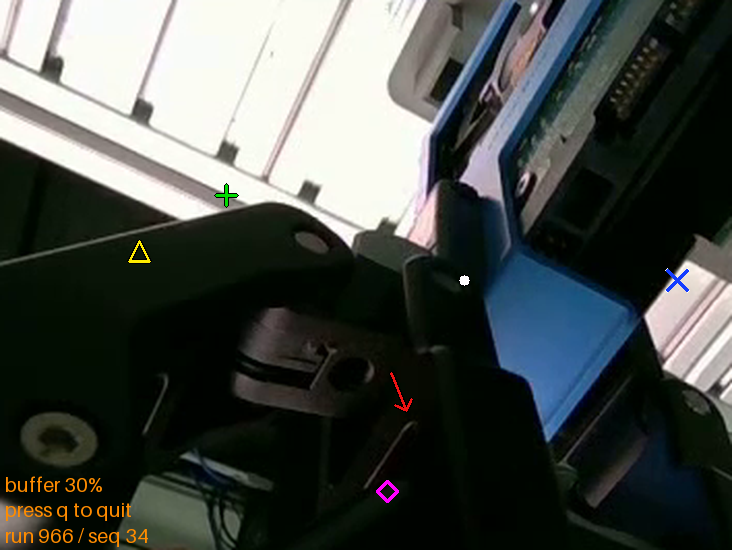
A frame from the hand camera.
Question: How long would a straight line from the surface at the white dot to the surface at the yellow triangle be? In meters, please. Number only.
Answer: 0.045

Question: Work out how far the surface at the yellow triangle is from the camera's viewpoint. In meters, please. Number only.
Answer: 0.101

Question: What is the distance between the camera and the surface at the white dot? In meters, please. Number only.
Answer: 0.120

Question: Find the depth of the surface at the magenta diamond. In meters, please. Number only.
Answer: 0.085

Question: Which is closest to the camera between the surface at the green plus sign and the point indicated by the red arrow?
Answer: point indicated by the red arrow

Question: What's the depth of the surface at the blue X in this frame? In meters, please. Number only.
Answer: 0.392

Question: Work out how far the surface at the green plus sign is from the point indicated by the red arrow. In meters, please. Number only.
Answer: 0.312

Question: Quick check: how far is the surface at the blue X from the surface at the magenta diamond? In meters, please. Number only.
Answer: 0.344

